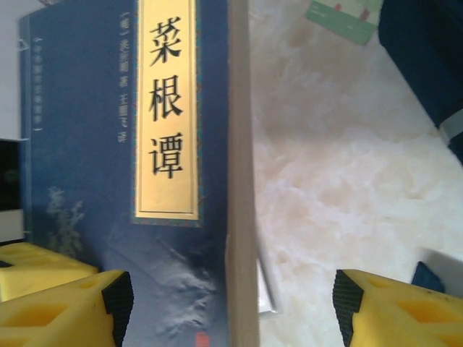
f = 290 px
Prompt: Can you confirm the jaws are lined up with the navy book near <126, 90> to within 30 millimeters? Answer yes or no.
Response: no

Prompt: How far ahead of the fingertips, along the gripper's axis, is the navy book near <126, 90>? Tell me briefly.
Response: 54 millimeters or so.

